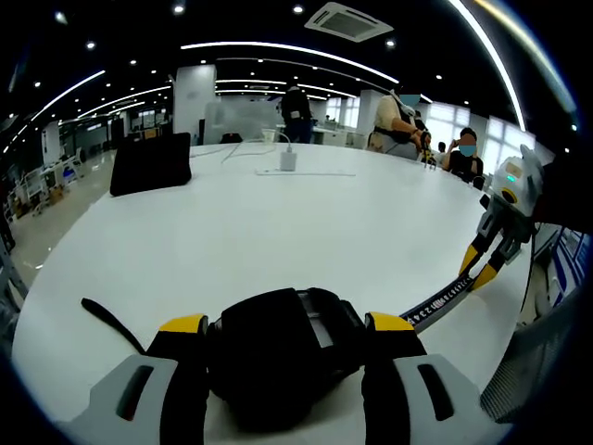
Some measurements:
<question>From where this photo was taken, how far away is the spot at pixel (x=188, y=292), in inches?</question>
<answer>Its depth is about 6.8in.</answer>
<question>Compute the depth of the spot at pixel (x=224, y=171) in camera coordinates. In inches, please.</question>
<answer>Close to 20.2in.</answer>
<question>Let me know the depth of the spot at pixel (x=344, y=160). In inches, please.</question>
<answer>I'd estimate 31.1in.</answer>
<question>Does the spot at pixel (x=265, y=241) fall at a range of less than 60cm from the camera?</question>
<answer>Yes.</answer>
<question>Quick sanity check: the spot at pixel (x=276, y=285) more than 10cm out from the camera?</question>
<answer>Yes.</answer>
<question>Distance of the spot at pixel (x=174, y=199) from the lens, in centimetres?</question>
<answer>The camera is 34.5cm from the spot at pixel (x=174, y=199).</answer>
